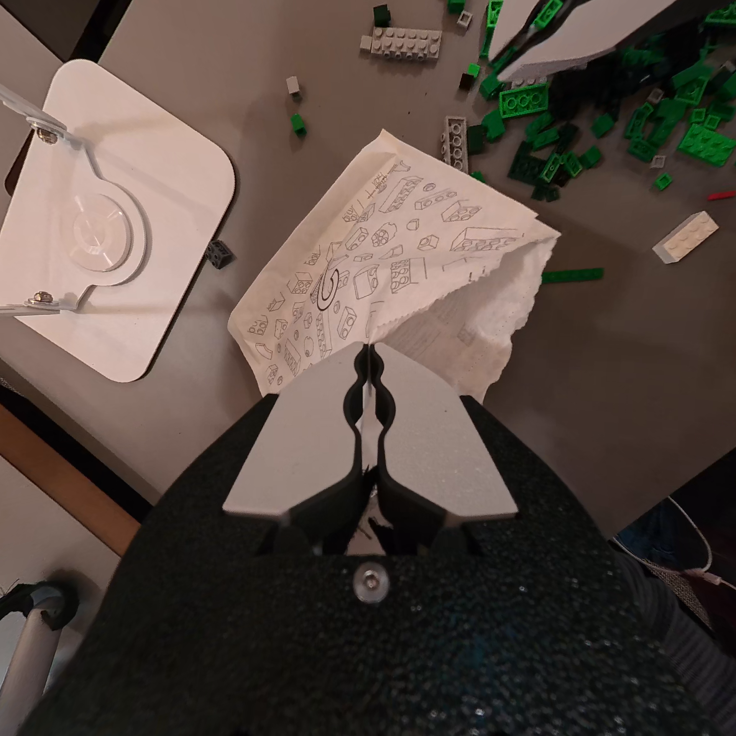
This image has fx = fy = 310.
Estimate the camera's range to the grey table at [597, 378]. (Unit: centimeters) 24.9
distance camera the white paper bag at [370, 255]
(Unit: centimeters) 17.0
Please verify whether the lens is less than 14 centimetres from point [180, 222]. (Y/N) N.
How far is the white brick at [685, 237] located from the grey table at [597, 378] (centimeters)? 11.2
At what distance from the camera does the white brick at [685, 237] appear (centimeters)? 21.6
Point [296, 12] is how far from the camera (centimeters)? 22.6
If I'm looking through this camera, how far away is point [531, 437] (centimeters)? 26.3
